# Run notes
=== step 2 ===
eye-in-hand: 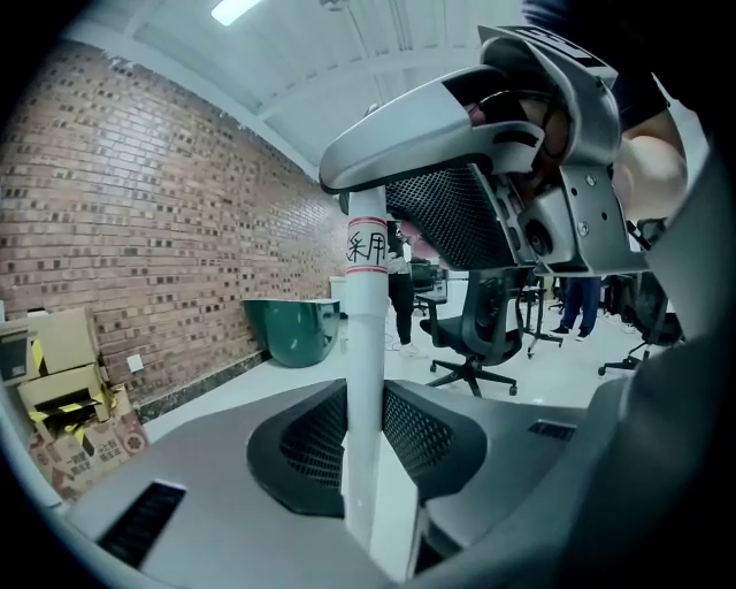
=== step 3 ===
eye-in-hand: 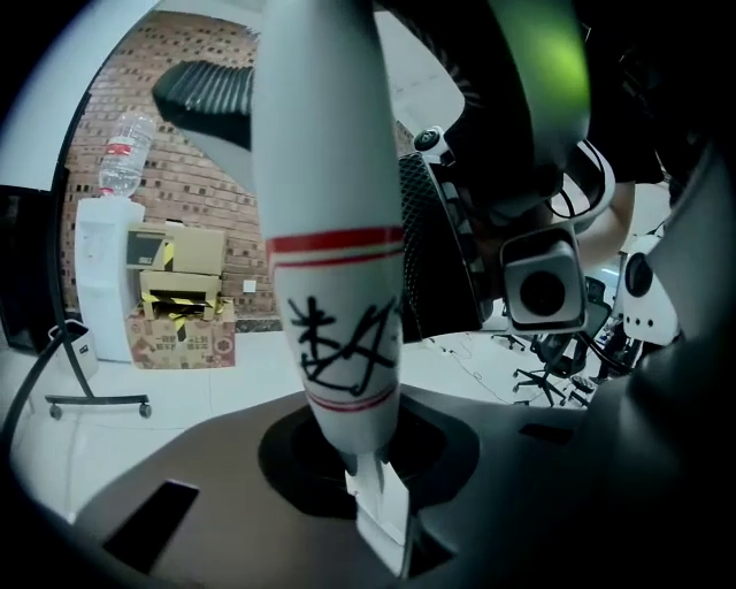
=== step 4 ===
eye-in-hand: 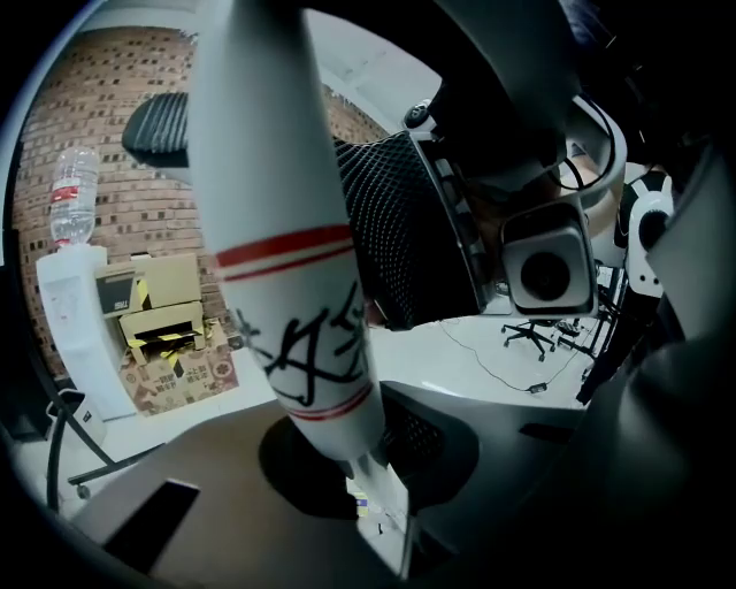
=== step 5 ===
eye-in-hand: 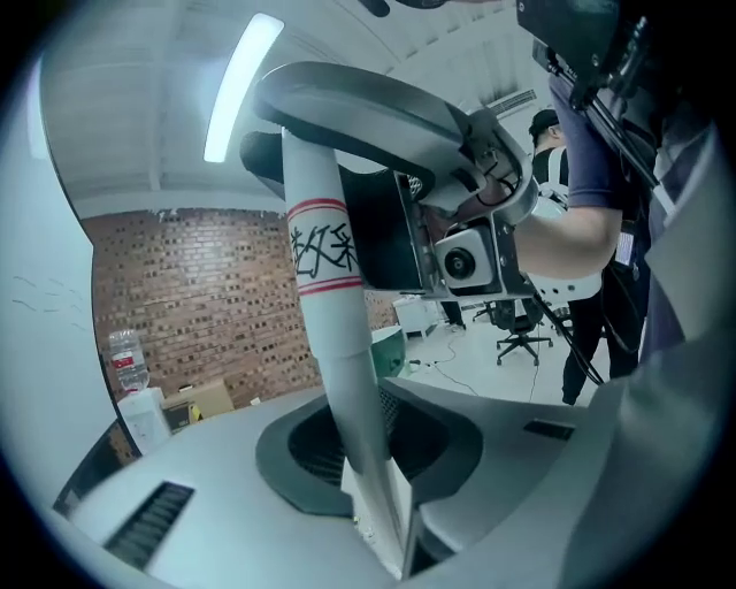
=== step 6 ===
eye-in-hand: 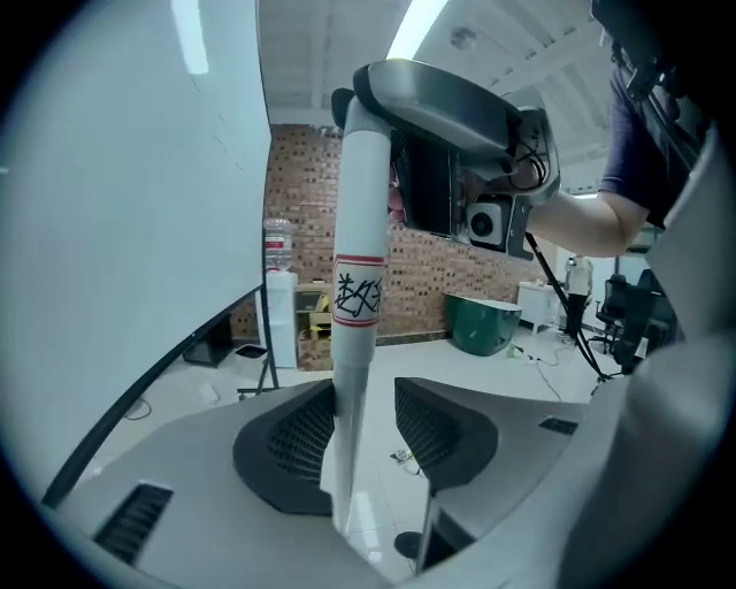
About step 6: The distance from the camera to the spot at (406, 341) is 207 centimetres.
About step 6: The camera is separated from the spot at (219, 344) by 134 centimetres.
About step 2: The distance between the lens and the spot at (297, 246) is 225 centimetres.
